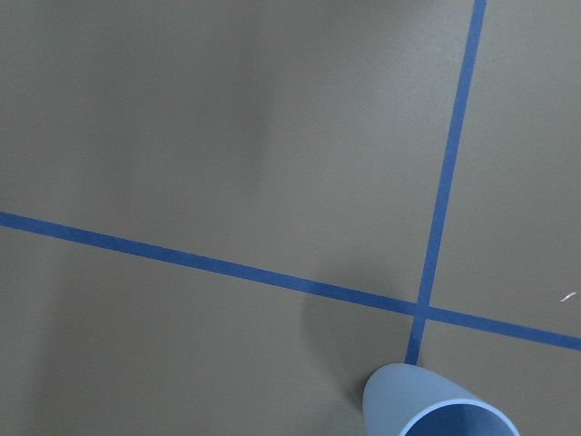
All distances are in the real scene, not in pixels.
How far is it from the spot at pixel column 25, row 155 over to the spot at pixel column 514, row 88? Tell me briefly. Close to 39.0 cm.
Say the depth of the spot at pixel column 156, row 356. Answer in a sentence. The spot at pixel column 156, row 356 sits about 31.9 cm away.
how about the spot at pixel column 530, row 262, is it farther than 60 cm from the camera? no
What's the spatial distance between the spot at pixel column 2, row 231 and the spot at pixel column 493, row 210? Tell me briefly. Around 38.1 cm.
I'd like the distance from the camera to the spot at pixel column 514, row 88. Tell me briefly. Roughly 34.9 cm.
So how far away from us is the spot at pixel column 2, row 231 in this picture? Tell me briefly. 31.2 cm.
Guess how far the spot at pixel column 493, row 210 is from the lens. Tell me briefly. 34.5 cm, roughly.
